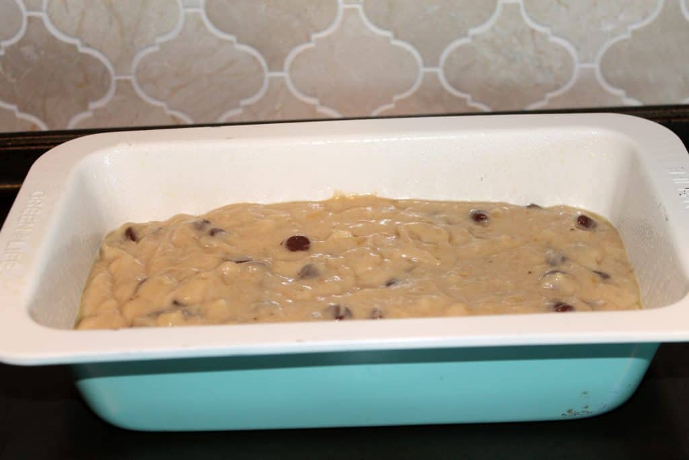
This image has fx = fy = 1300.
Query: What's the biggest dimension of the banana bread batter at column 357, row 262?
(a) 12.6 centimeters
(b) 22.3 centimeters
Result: b
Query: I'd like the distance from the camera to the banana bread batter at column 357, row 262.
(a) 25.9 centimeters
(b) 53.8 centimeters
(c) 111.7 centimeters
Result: b
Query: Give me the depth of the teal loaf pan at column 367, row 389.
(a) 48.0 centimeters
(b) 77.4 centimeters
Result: a
